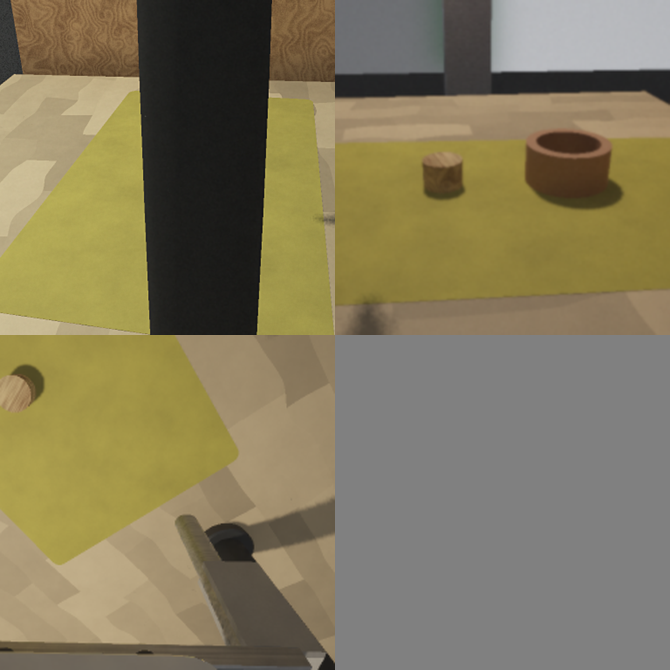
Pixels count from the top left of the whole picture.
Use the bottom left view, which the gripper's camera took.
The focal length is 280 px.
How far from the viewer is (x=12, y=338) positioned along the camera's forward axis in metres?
0.31

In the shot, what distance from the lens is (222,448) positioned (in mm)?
448

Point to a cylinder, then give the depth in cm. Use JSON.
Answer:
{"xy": [15, 393], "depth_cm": 31.1}

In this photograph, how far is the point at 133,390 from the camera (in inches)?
14.84

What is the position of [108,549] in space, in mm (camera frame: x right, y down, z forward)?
(-106, 81, 489)

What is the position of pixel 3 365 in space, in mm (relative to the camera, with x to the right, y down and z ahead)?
(-212, -180, 318)

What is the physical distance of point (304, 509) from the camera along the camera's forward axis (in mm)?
533

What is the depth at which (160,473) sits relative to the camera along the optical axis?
444 mm

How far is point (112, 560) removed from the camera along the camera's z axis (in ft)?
1.65

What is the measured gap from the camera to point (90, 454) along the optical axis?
1.321 feet

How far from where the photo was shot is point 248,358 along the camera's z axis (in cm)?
39.7
